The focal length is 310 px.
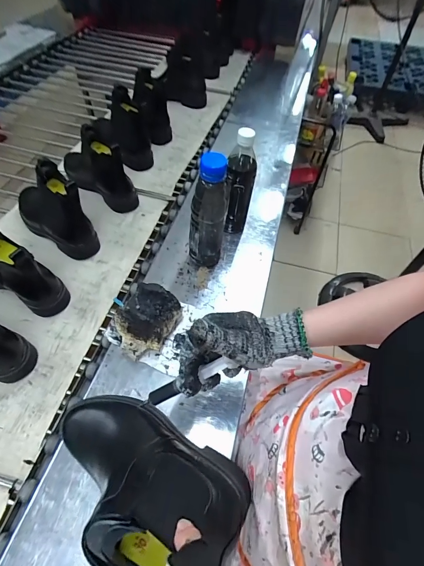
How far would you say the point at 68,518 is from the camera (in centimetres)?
37.5

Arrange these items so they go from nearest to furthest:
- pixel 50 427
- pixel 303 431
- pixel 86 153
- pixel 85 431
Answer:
pixel 303 431 → pixel 85 431 → pixel 50 427 → pixel 86 153

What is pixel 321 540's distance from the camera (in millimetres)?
258

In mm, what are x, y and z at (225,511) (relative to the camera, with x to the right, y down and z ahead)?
(13, 220, 298)

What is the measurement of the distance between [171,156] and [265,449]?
30.82 inches

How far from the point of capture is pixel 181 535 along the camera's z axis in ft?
0.82

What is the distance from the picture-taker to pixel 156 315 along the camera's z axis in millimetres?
464

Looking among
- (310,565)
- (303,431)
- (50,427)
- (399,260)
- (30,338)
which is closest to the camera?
(310,565)

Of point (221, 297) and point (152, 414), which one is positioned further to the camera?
point (221, 297)

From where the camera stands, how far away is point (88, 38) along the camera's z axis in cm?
140.6

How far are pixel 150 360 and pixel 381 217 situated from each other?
1.68m

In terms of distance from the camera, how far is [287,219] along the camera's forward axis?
164.6 cm

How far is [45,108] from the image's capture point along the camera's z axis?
102.6 centimetres

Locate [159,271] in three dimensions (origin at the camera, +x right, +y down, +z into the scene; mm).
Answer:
(-102, -22, 598)

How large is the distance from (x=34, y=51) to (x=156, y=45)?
1.627 ft

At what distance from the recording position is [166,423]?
38.5 cm

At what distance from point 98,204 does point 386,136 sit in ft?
7.25

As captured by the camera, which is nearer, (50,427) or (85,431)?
(85,431)

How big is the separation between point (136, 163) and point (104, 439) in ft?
2.23

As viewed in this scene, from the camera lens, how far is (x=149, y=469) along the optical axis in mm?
315

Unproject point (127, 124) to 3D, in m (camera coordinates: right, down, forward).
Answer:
(-0.207, -0.388, 0.759)

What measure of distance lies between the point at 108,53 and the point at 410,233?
5.754 feet

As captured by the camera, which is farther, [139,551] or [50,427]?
[50,427]
